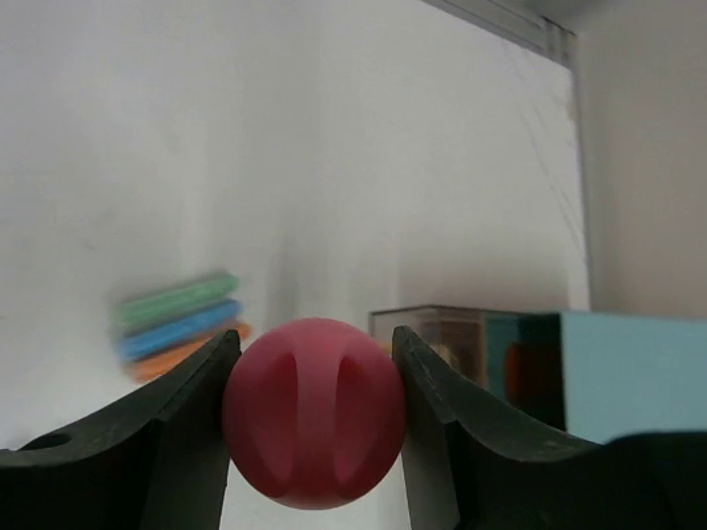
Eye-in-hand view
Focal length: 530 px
How much distance separates the camera from the spot at pixel (257, 69)? Tell me briefly.
Answer: Approximately 41.2 cm.
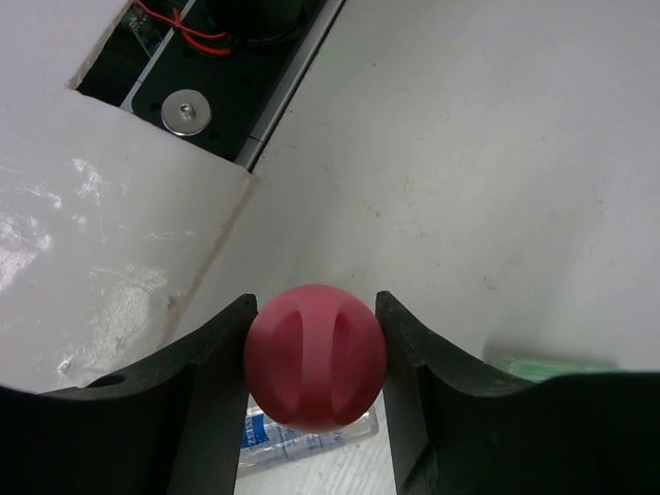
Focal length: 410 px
How much distance separates the camera from the spot at pixel (431, 261)? Tell me briefly.
Answer: Approximately 24.8 cm.
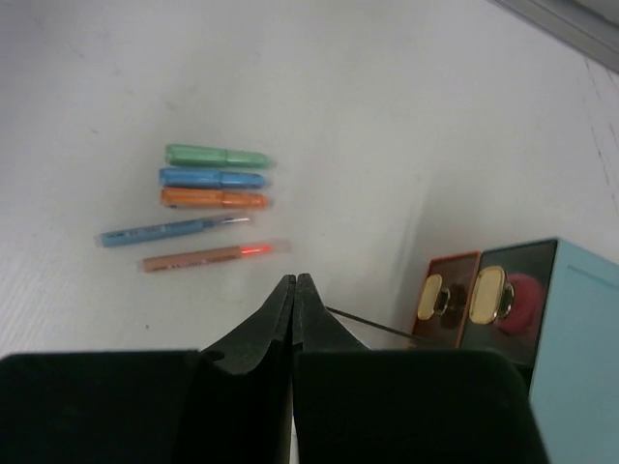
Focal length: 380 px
How much distance separates the camera from the spot at pixel (235, 239)? Tell me briefly.
Answer: Approximately 32.3 cm.
